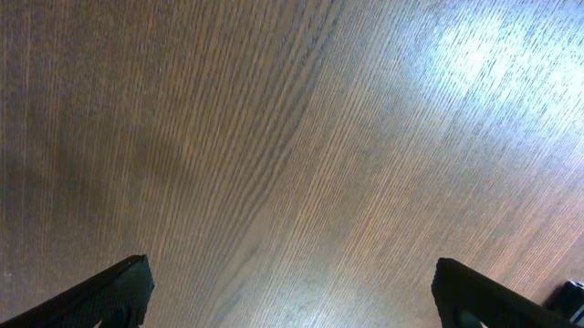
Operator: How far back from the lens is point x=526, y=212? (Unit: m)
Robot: 0.241 m
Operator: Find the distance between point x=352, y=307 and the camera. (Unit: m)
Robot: 0.257 m
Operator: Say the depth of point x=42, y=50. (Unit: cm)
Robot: 15.0 cm
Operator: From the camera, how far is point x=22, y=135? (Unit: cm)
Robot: 16.4 cm
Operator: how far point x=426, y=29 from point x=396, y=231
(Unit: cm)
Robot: 14.4 cm
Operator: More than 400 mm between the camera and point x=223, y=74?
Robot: no
